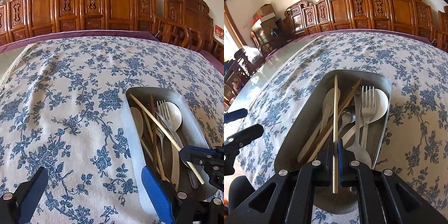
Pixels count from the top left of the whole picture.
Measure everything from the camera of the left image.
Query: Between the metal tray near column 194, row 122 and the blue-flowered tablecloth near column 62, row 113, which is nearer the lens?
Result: The closer one is the metal tray.
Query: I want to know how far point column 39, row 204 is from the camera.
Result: Maybe 14.4 centimetres.
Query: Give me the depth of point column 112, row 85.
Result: Looks like 33.5 centimetres.
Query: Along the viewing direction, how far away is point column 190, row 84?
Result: The depth is 40.2 centimetres.
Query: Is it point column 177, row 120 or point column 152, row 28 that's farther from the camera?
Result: Looks like point column 152, row 28.
